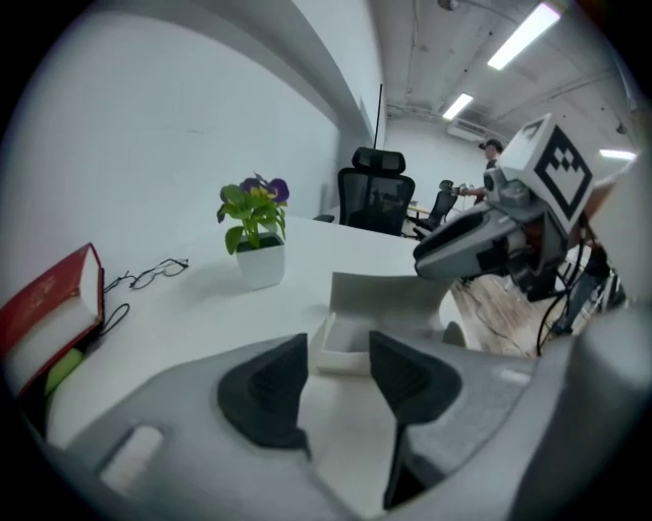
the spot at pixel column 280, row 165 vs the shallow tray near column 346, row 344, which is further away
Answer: the spot at pixel column 280, row 165
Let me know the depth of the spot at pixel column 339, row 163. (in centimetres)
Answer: approximately 110.5 centimetres
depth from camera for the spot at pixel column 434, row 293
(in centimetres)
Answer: approximately 17.4 centimetres
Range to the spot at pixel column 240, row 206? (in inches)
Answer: approximately 6.5 inches
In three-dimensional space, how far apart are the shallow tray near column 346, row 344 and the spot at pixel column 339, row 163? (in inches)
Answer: approximately 50.9 inches
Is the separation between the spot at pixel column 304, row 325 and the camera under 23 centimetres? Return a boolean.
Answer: true
